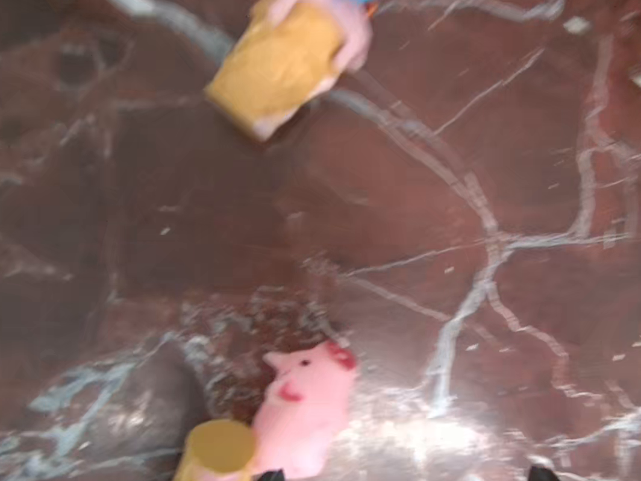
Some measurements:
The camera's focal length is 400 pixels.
Could you estimate how far the spot at column 325, row 42 is from the camera, in millimeters? A rough figure will do.
129 millimetres
Is the spot at column 553, row 360 nearer to the point the photo was taken from than the spot at column 126, row 232?
no
Now determine: the spot at column 188, row 294 or the spot at column 200, row 465, which is farther from the camera?
the spot at column 188, row 294
Is the spot at column 164, row 472 at less than 75 millimetres from the camera?
no
Let me know the depth of the spot at column 191, row 255. Answer in millimeters. A rough figure will do.
160 millimetres
